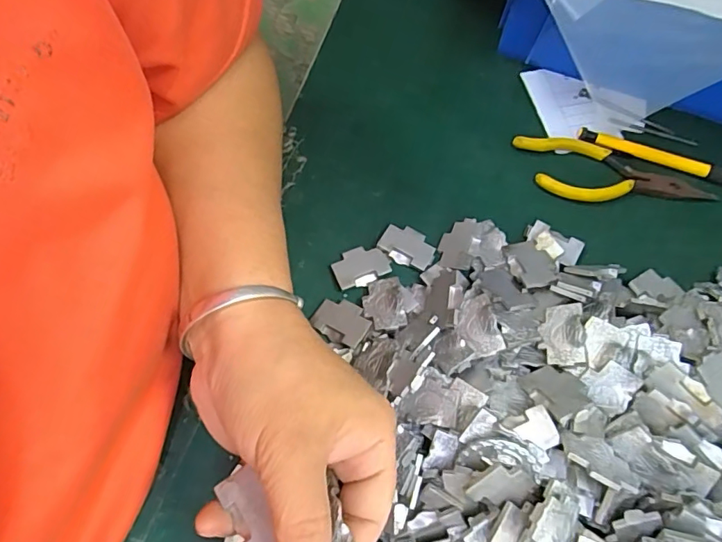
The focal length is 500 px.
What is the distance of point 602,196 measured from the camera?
0.345 metres

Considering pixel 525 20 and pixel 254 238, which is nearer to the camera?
pixel 254 238

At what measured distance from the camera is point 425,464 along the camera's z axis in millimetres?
245

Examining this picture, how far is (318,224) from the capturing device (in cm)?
33.8

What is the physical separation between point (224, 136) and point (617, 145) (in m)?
0.276

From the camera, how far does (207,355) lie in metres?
0.207

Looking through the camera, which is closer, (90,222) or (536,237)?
(90,222)

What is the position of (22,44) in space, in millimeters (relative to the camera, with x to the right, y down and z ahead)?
(-94, -63, 138)

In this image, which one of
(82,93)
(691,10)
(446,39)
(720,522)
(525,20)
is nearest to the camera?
(82,93)

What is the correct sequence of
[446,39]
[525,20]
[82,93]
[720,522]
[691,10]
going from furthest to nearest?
[446,39], [525,20], [691,10], [720,522], [82,93]

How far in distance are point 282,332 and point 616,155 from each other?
0.286 meters

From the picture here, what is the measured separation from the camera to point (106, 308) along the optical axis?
186 millimetres

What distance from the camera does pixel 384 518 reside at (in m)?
0.195

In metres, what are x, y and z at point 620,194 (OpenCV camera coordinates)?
(0.180, -0.053, 0.348)

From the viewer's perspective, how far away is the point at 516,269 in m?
0.313

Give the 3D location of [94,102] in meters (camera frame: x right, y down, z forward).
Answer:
(-0.087, -0.055, 0.163)

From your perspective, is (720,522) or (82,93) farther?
(720,522)

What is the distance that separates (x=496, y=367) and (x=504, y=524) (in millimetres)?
84

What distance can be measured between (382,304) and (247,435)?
14.5cm

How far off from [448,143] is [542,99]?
0.090m

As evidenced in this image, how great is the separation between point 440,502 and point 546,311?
0.402 feet

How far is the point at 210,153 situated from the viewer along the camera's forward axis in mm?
239

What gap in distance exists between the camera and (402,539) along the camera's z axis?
231 millimetres
